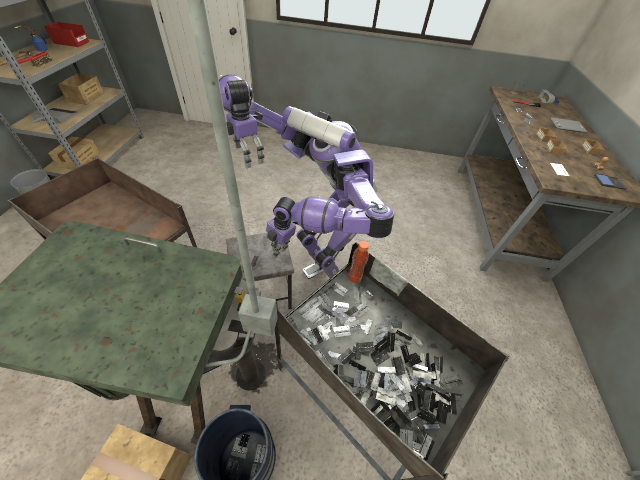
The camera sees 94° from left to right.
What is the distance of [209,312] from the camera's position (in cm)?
89.5

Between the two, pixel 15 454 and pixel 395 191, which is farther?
pixel 395 191

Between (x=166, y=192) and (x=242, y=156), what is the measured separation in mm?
887

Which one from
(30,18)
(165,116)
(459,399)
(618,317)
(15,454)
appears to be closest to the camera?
(459,399)

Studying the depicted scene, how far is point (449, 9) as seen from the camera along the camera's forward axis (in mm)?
2588

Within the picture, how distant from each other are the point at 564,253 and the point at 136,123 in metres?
4.25

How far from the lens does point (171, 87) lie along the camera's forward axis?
3535 millimetres

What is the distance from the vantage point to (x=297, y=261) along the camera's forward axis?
240.9 centimetres

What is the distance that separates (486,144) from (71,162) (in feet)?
13.90

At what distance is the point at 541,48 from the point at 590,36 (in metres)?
0.33

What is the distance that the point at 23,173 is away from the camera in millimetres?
2482

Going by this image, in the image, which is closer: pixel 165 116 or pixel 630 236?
pixel 630 236

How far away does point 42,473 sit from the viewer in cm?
146.5

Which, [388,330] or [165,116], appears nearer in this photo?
[388,330]

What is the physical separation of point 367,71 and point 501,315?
2577 millimetres

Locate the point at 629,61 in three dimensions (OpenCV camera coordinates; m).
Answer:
(2.165, -1.249, 2.096)

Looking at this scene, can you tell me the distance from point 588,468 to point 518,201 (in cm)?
195.6

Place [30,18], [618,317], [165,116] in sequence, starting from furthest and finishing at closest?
[165,116]
[30,18]
[618,317]

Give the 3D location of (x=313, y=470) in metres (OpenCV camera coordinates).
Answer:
(-0.034, 1.189, 1.546)

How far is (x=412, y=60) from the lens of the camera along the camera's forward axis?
115.00 inches

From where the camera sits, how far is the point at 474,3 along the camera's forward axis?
253.2 cm

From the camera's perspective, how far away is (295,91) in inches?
131.10

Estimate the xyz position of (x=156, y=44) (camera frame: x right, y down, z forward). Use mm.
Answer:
(-1748, -2091, 3204)
